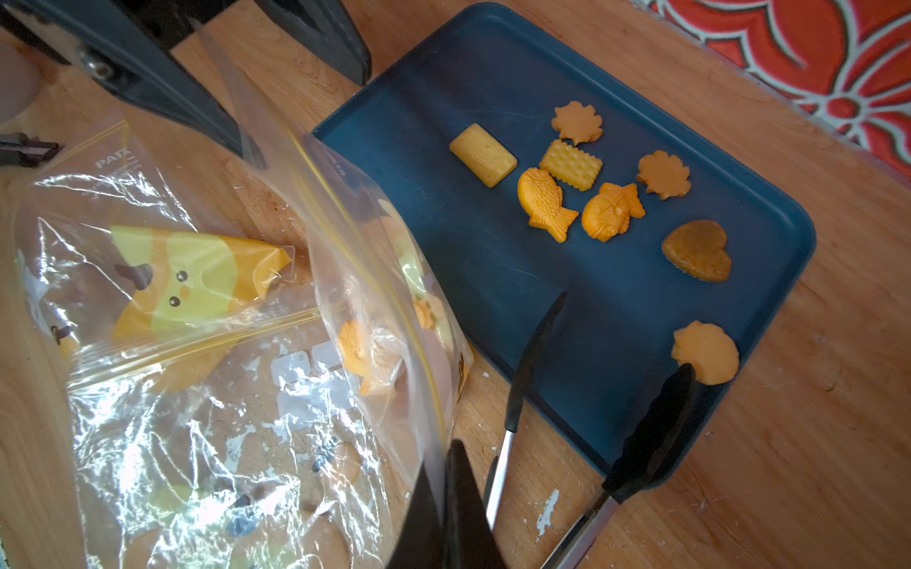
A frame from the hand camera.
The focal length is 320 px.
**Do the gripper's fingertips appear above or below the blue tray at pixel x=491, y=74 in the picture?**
below

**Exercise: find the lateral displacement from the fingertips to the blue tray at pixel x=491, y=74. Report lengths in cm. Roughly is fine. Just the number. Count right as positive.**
4

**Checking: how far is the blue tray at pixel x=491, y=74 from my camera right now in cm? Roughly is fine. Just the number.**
33

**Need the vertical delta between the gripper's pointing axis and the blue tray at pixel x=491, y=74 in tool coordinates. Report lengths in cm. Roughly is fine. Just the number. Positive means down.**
-12

